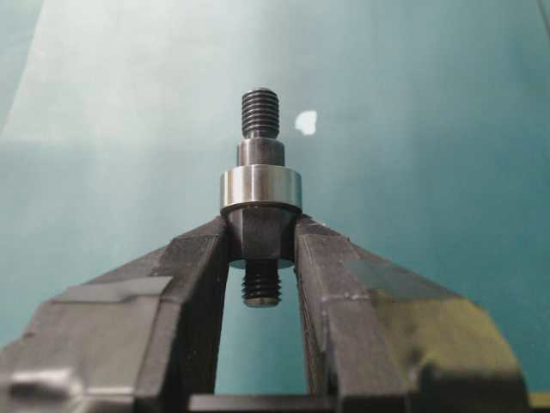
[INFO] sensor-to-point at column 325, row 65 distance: 29.9 centimeters.
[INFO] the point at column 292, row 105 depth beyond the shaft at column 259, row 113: 12.7 centimeters.
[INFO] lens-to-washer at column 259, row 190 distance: 15.5 centimeters.
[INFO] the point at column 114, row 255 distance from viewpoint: 27.9 centimeters.
